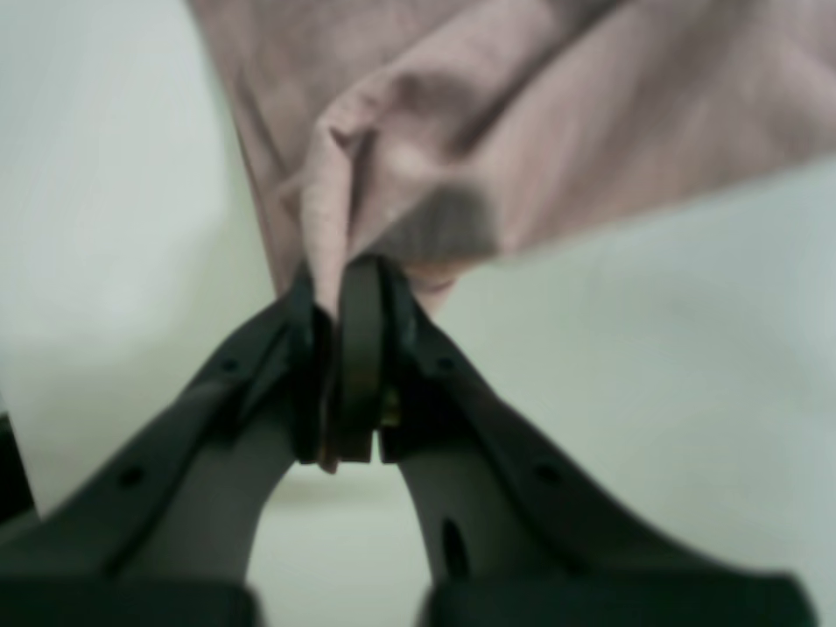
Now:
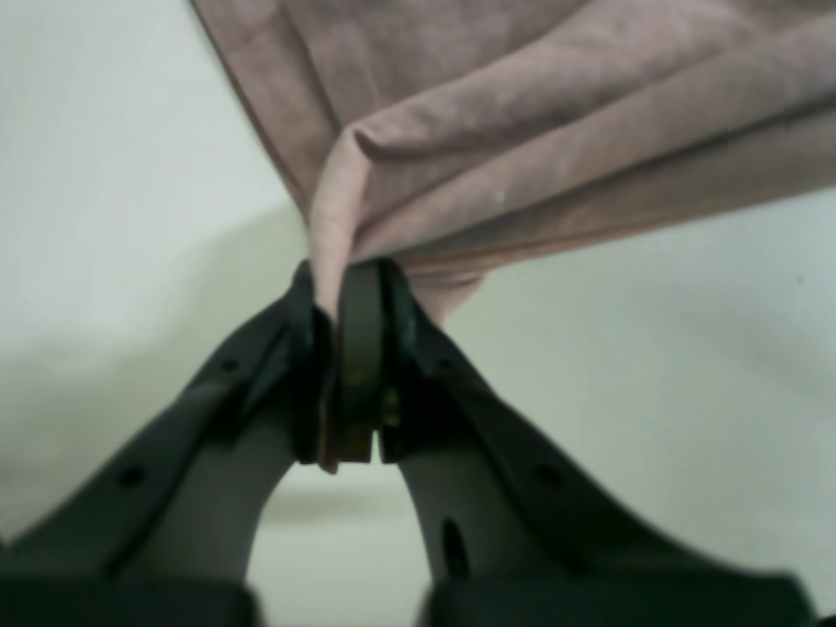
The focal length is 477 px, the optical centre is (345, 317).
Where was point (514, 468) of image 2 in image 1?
on the gripper
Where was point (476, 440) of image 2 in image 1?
on the gripper
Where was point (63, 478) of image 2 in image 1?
hidden
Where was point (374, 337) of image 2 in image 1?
on the gripper
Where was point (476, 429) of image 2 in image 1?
on the gripper
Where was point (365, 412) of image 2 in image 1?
on the gripper
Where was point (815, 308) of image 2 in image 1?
out of view
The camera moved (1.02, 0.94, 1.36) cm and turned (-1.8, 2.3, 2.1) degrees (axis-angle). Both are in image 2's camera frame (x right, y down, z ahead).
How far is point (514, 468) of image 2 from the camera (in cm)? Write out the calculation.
In image 1: it moves with the camera, so can't triangulate
Estimated depth ~ 6.3 cm
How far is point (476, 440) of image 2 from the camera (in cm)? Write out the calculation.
In image 1: it moves with the camera, so can't triangulate
Estimated depth ~ 6.9 cm
